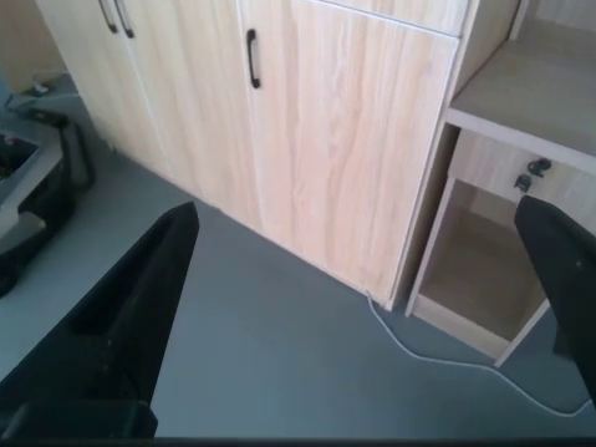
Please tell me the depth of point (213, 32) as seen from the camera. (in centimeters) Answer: 81.4 centimeters from the camera.
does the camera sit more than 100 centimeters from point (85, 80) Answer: yes
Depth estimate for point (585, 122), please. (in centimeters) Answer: Somewhere near 59.1 centimeters.
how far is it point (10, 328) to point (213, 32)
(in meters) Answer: I get 0.887 meters.
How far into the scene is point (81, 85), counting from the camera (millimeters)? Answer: Depth: 1275 millimeters.
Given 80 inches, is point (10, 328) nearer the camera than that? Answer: yes
